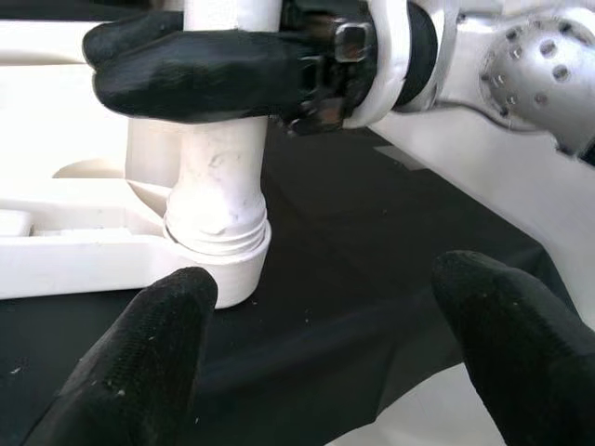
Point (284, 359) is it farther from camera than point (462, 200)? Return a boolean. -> false
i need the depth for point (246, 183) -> about 17.9 cm
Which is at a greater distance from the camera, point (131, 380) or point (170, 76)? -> point (170, 76)
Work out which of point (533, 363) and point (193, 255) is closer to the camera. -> point (533, 363)
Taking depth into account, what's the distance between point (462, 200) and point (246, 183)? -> about 30.7 cm
